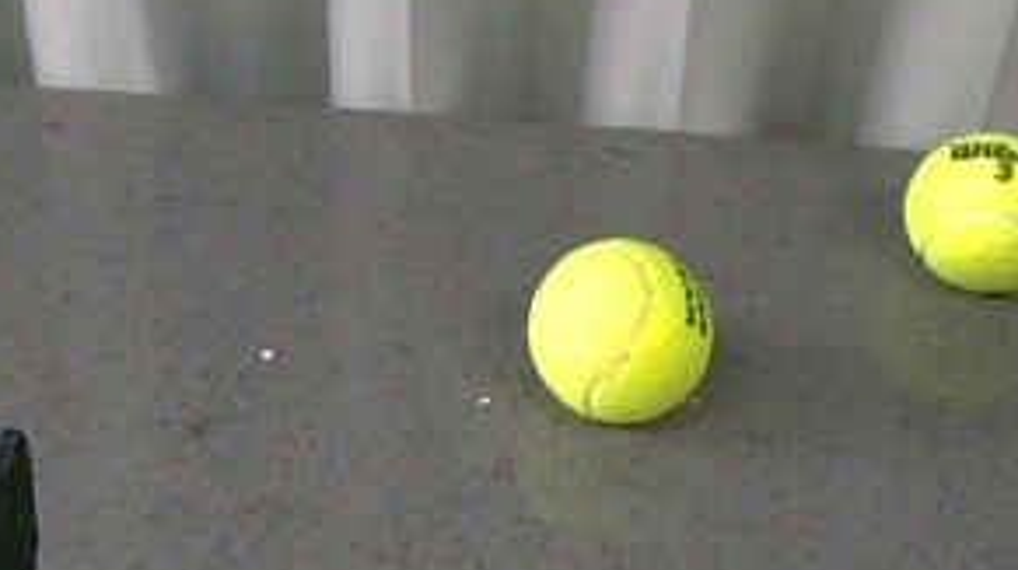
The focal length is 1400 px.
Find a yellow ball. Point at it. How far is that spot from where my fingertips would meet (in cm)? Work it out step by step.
Where the fingertips would meet: pixel (583, 492), depth: about 10.2 cm
Yellow ball: pixel (988, 197), depth: about 58.1 cm
Ahead = object depth - fingertip depth = 58.1 - 10.2 = 47.9 cm
Right of the fingertips: about 21.1 cm
Down from the fingertips: about -2.2 cm
Total distance = sqrt(ahead^2 + right^2 + down^2) = sqrt(47.9^2 + 21.1^2 + (-2.2)^2) = 52.4 cm
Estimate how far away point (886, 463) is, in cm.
50.8
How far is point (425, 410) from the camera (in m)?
0.52
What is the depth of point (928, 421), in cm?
52.9
